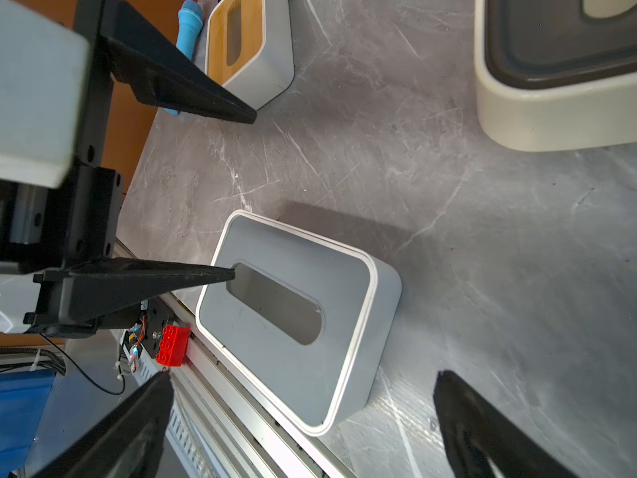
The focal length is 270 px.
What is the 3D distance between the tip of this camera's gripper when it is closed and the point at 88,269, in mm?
120

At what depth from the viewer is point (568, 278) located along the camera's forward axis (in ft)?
0.596

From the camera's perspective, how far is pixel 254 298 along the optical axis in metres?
0.244

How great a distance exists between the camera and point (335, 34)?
345 mm

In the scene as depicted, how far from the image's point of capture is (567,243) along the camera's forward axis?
0.185 meters

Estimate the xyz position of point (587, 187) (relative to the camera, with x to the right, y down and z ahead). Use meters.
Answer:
(0.176, -0.032, 0.186)

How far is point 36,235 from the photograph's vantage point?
0.117m

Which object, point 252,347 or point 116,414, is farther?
point 252,347

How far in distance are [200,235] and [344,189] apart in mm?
253

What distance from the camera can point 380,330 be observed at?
0.213 m

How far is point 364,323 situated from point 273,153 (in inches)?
10.08

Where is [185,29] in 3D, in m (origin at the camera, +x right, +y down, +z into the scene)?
(-0.289, -0.422, 0.553)

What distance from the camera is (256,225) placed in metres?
0.260

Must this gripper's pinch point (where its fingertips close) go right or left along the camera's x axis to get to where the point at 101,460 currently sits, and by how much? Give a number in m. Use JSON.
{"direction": "left", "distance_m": 0.045}

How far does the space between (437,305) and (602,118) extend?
0.141 m

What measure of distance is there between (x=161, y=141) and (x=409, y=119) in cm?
54.5

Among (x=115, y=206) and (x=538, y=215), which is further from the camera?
(x=538, y=215)

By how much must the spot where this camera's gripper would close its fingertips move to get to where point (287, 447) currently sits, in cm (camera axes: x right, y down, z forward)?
(-2.6, 13.9, 16.6)

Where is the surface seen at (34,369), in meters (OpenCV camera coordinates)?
(-0.657, 0.281, 0.586)

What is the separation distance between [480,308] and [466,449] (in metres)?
0.136

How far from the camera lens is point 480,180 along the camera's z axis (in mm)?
219

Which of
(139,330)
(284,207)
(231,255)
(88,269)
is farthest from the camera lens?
(139,330)

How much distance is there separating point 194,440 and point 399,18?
1.700 feet

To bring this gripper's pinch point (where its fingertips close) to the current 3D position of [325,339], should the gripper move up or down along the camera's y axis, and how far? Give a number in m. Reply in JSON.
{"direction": "down", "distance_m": 0.020}

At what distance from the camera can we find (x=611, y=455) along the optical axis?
0.159 m

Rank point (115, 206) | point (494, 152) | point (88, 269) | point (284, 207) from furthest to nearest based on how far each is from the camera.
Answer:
point (284, 207) > point (494, 152) > point (115, 206) > point (88, 269)
